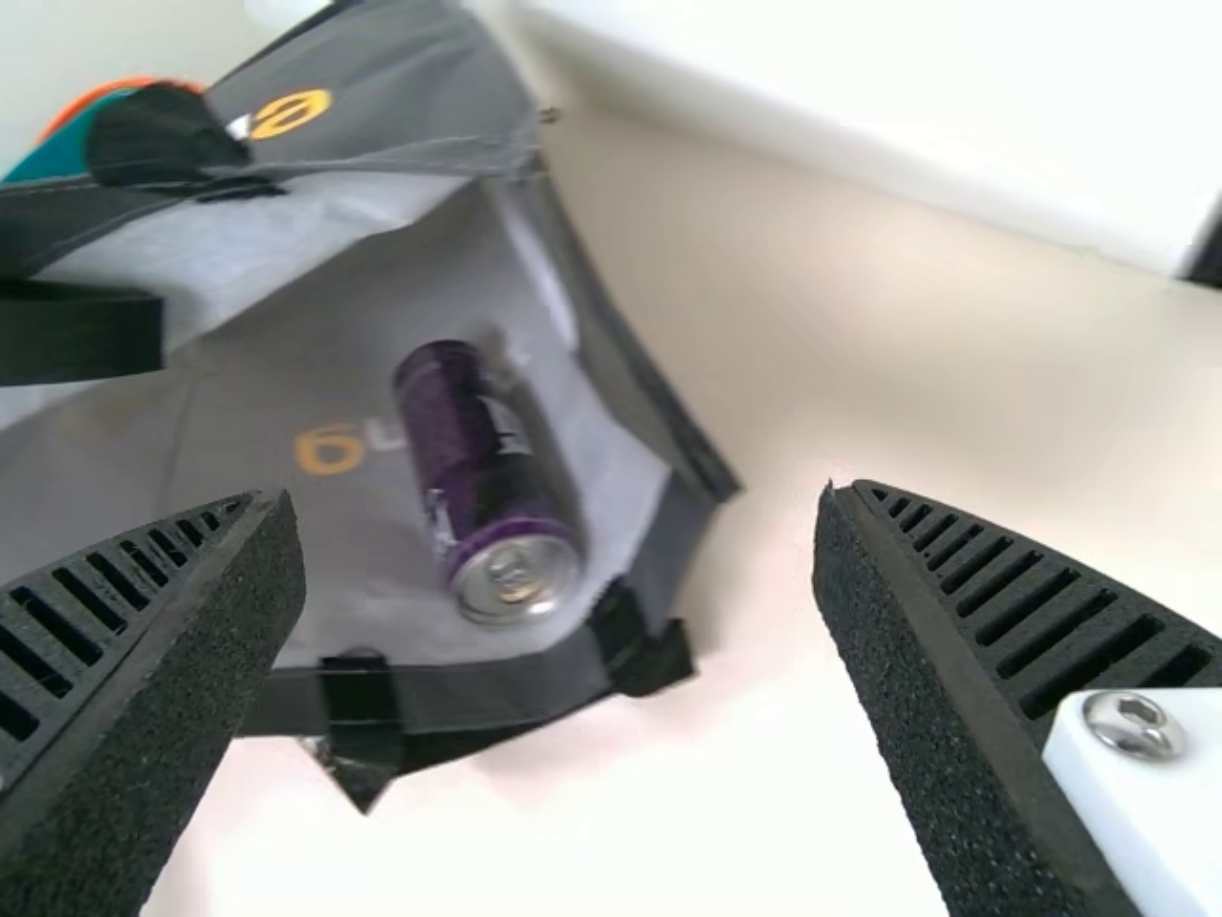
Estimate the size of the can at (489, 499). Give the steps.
Actual span ≈ 14.9 cm
Edges: (434, 342), (531, 617)
Span in pixels = √((531 - 434)² + (617 - 342)²) = 292 px
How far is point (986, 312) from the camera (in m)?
0.38
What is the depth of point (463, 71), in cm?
27.5
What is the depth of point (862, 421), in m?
0.38
